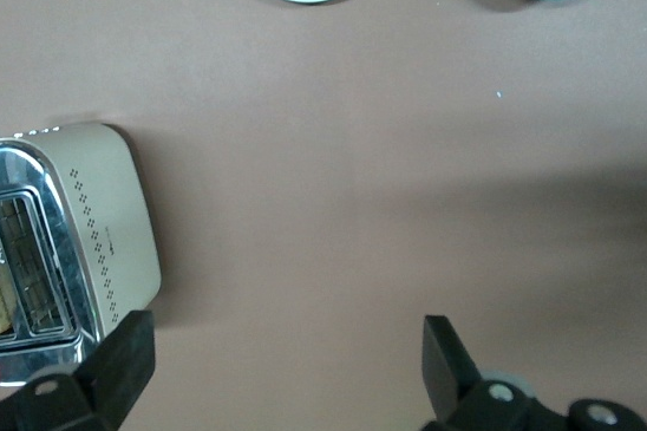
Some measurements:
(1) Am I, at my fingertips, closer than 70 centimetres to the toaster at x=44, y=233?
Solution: Yes.
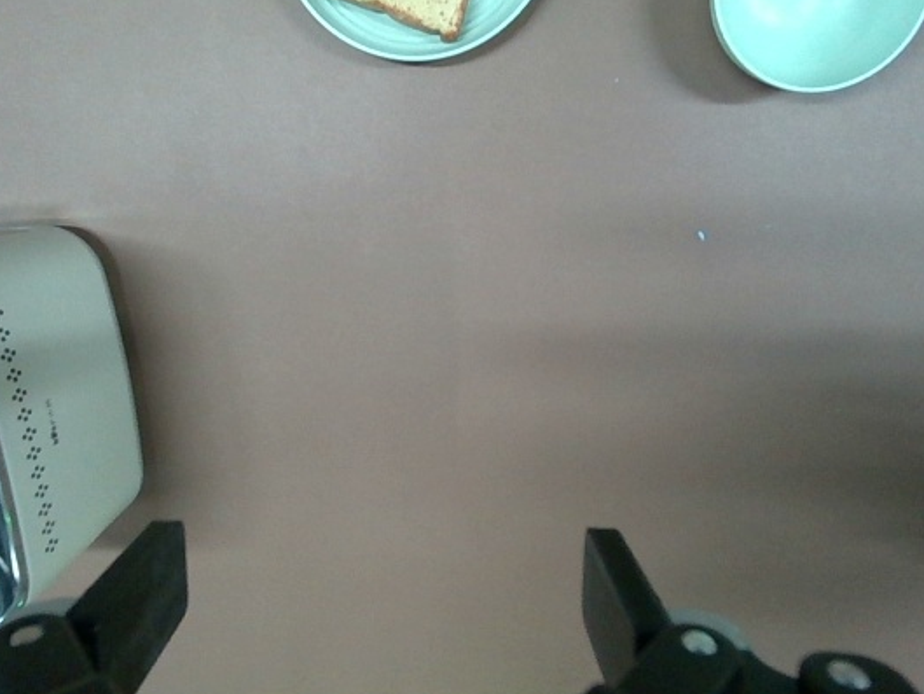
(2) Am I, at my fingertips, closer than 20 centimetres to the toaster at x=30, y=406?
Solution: No.
